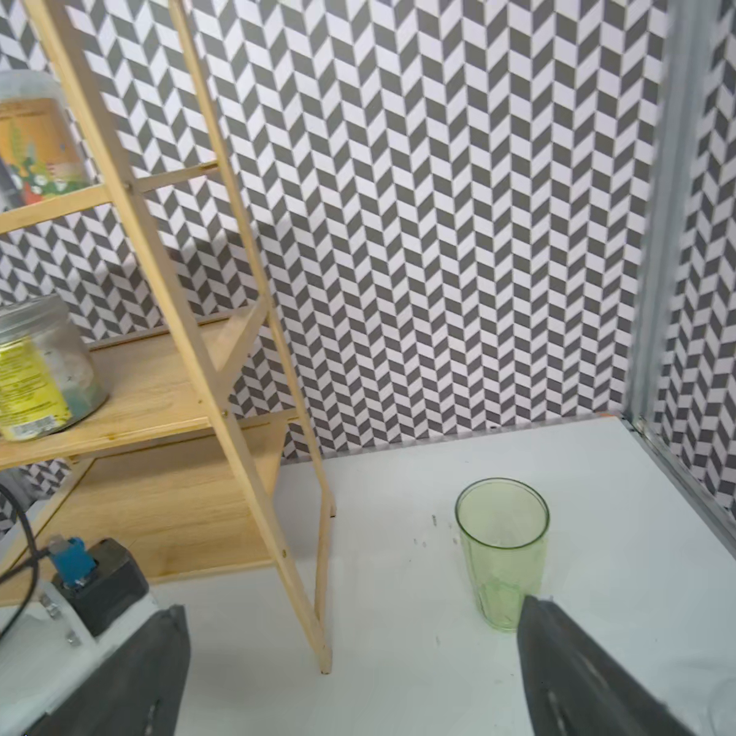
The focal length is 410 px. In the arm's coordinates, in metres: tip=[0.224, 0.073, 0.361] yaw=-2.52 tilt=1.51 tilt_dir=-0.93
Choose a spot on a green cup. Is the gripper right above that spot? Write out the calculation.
Green cup: at (502, 512)
Going straight down, the gripper lands: below the image
Gap right in the image ≈ 0.117 m
Gap up in the image ≈ 0.248 m
Image right, in the arm's axes = (cos(yaw), sin(yaw)) = (cos(-2.52), sin(-2.52)) = (-0.813, -0.582)
Image up, in the arm's axes = (-sin(yaw), cos(yaw)) = (0.582, -0.813)
Move = gap right × image right + gap up × image up = 0.117 × (-0.813, -0.582) + 0.248 × (0.582, -0.813) = (0.049, -0.270) m
New position = tip + move = (0.224, 0.073) + (0.049, -0.270) = (0.273, -0.197) m
Distance to move = √(0.049² + (-0.270)²) = 0.274 m
Lined up (within 0.02 m)? 0.274 ≥ 0.02, so no
